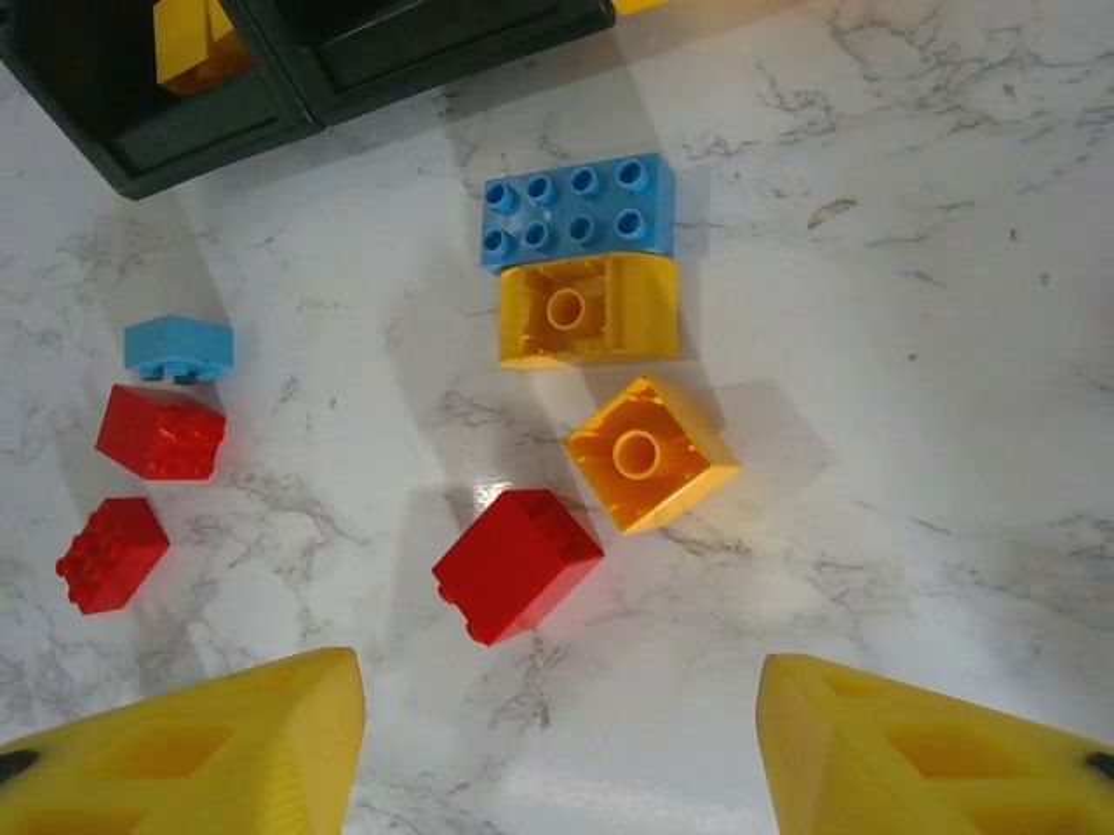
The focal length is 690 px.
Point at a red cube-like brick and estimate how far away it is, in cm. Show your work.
Pixel: (524, 555)
Edge pixels: (463, 614), (567, 510)
Size in the image = √((567 − 463)² + (614 − 510)²) = 147 px
True size ≈ 4.7 cm
Depth = focal length × true size ÷ size in the image = 690 × 4.7 ÷ 147 = 22.1 cm
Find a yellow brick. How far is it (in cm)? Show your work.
Pixel: (597, 308)
Edge pixels: (500, 316), (677, 304)
Size in the image = √((677 − 500)² + (316 − 304)²) = 177 px
True size ≈ 5.9 cm
Depth = focal length × true size ÷ size in the image = 690 × 5.9 ÷ 177 = 23.0 cm
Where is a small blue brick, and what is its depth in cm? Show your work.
Pixel: (613, 204)
Edge pixels: (482, 222), (674, 203)
Size in the image = √((674 − 482)² + (222 − 203)²) = 193 px
True size ≈ 6.6 cm
Depth = focal length × true size ÷ size in the image = 690 × 6.6 ÷ 193 = 23.6 cm
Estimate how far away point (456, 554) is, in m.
0.218
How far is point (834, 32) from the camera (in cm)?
21.0
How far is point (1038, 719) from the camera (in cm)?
17.5
